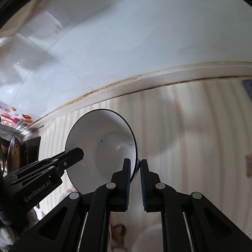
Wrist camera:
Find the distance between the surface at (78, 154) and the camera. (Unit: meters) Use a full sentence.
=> The depth at the surface at (78, 154) is 0.158 metres.
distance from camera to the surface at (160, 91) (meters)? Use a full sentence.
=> From the viewpoint of this photo, the surface at (160, 91) is 0.292 metres away.
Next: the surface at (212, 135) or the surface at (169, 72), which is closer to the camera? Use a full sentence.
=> Depth-wise, of the surface at (212, 135) and the surface at (169, 72), the nearer is the surface at (212, 135).
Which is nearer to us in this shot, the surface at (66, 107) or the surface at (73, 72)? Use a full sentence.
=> Depth-wise, of the surface at (66, 107) and the surface at (73, 72), the nearer is the surface at (73, 72).
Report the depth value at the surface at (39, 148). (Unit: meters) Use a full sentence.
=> The estimated depth of the surface at (39, 148) from the camera is 0.504 metres.
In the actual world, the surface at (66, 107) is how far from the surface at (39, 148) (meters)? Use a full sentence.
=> As the crow flies, the surface at (66, 107) to the surface at (39, 148) is 0.315 metres.
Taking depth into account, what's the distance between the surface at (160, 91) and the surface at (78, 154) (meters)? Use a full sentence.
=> The 3D distance between the surface at (160, 91) and the surface at (78, 154) comes to 0.242 metres.
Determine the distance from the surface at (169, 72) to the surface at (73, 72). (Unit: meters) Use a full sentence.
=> The surface at (169, 72) and the surface at (73, 72) are 0.239 metres apart.
